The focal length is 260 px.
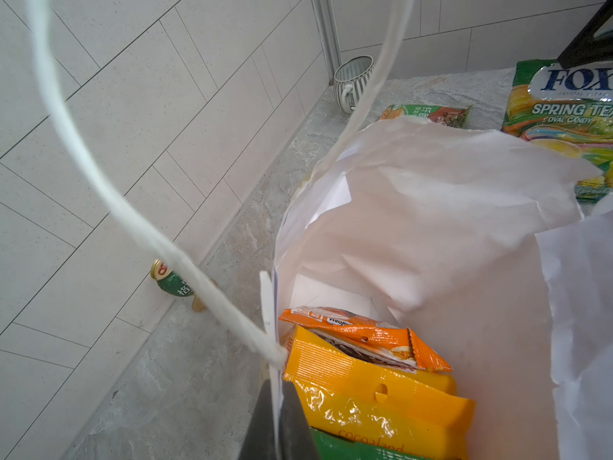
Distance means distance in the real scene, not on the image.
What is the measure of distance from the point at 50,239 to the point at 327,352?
42.0cm

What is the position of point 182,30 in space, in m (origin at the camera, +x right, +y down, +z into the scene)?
(-0.213, -0.315, 0.428)

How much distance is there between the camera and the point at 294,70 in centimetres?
66.6

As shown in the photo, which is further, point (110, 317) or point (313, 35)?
point (313, 35)

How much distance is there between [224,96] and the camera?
51.9 centimetres

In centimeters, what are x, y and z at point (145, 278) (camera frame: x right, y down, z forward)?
(-31.0, 8.6, 45.4)

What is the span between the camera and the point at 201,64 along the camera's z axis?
46.6 centimetres

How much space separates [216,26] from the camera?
0.476 m

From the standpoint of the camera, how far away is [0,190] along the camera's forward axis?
0.280 metres

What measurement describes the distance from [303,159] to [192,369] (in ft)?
1.524

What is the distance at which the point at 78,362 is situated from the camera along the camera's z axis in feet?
1.265

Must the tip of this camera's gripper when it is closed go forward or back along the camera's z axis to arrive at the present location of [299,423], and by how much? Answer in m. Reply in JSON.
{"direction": "back", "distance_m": 0.022}

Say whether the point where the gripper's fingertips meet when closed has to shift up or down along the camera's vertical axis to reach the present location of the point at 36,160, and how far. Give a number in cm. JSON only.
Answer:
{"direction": "up", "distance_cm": 14.4}

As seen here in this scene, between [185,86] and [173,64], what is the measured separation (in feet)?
0.109

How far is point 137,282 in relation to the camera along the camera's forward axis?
44.4cm

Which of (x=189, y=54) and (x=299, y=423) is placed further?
(x=189, y=54)

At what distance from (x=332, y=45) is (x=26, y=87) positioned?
0.677m

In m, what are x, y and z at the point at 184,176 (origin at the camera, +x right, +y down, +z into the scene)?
(-0.242, -0.098, 0.480)

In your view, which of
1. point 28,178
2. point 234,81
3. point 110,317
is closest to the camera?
point 28,178

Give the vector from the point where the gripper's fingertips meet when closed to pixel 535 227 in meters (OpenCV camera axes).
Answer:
(0.152, -0.057, 0.088)

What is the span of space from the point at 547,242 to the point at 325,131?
542mm

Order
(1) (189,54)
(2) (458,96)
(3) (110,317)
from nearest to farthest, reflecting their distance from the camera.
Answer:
(3) (110,317)
(1) (189,54)
(2) (458,96)

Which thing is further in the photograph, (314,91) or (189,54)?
(314,91)

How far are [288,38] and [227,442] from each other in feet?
2.478

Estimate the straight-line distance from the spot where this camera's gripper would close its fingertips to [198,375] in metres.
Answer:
0.376

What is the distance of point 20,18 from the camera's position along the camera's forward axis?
0.896 feet

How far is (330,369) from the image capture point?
0.183 m
